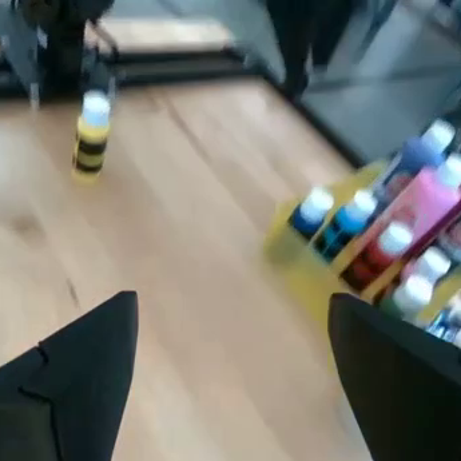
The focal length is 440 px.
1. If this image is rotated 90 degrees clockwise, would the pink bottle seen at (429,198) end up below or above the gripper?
Below.
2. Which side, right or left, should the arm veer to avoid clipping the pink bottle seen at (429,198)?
Left.
